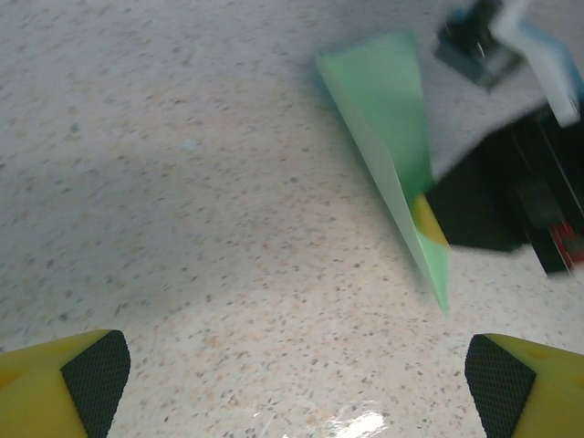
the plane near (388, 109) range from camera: 24.5 cm
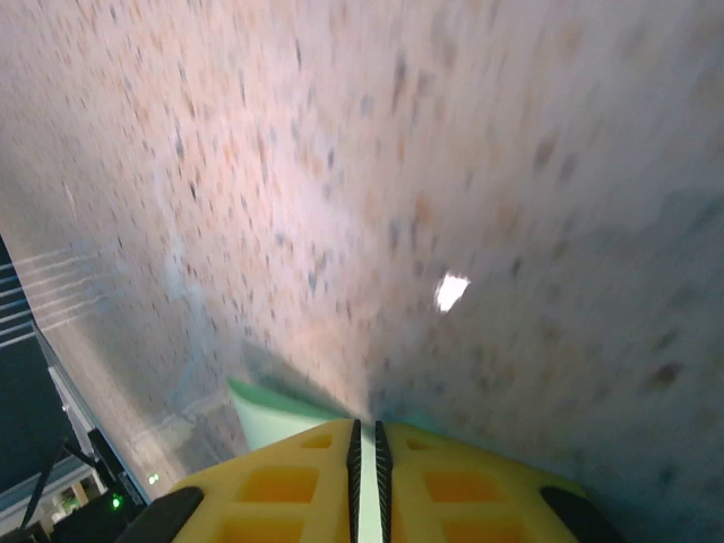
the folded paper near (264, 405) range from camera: 12.7 cm
